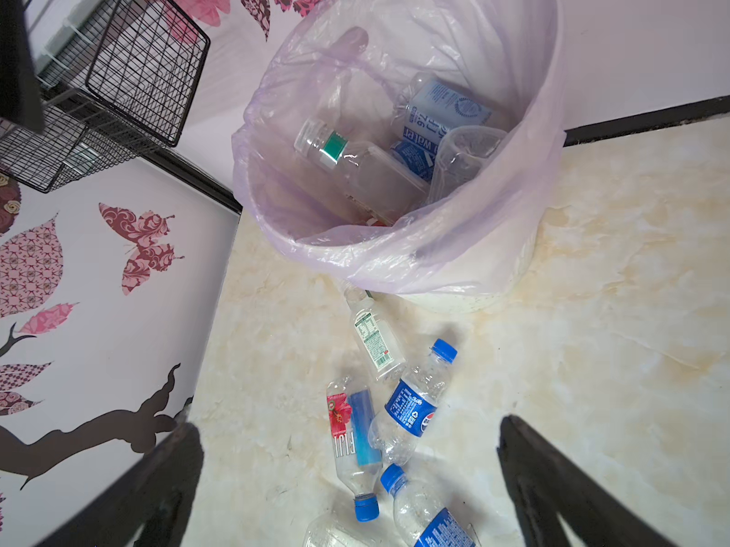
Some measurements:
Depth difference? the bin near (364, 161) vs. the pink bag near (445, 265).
Depth difference is 0.113 m.
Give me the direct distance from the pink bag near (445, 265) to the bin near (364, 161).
My estimate is 0.165 m.
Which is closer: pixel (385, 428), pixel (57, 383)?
Going with pixel (385, 428).
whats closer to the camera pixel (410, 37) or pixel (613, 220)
Closer: pixel (410, 37)
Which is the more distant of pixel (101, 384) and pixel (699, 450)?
pixel (101, 384)
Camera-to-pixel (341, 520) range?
About 0.449 m.
